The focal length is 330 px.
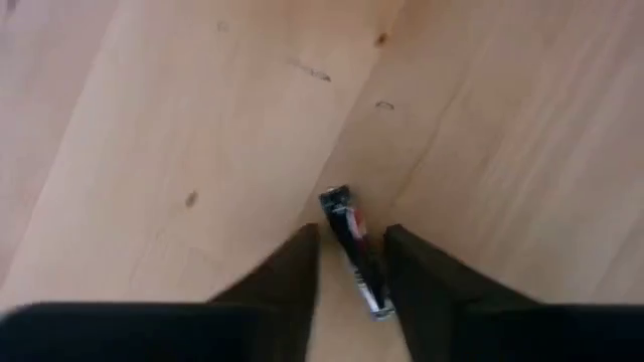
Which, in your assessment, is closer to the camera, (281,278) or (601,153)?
(281,278)

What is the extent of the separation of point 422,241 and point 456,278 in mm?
22

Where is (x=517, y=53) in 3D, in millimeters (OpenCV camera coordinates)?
(58, -40, 98)

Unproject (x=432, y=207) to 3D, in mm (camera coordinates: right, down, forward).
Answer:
(34, 7, 103)

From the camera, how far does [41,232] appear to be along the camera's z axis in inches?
4.70

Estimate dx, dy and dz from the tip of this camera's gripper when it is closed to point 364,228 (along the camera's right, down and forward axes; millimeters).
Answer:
(3, -5, -5)

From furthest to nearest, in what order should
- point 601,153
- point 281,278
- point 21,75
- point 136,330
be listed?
point 21,75 → point 601,153 → point 281,278 → point 136,330

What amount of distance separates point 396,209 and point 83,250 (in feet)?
0.372

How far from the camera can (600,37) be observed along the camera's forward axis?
0.311ft

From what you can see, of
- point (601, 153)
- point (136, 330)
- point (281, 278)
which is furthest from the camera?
point (601, 153)

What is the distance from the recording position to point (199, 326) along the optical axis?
0.035m

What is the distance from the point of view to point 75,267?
118 millimetres

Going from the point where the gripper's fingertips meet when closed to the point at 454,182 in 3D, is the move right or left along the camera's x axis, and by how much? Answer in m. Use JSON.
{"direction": "right", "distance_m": 0.030}

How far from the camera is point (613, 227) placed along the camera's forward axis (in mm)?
97

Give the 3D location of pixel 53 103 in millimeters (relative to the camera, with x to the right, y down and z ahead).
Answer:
(-98, -29, 117)

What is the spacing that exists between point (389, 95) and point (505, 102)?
0.115 feet

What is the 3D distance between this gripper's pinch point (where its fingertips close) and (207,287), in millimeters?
53

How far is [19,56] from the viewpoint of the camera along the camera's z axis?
11.8 cm

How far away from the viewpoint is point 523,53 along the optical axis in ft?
0.320

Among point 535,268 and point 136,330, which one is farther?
point 535,268

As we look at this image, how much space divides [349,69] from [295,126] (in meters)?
0.025

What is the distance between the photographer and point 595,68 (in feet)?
0.313

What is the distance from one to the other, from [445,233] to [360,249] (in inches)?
1.07

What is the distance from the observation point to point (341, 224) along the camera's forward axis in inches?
4.02

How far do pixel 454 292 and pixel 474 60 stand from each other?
0.237 ft

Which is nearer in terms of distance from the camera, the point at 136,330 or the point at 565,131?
the point at 136,330

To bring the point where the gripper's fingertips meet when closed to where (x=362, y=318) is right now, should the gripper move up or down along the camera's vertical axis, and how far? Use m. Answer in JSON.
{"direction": "down", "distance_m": 0.025}
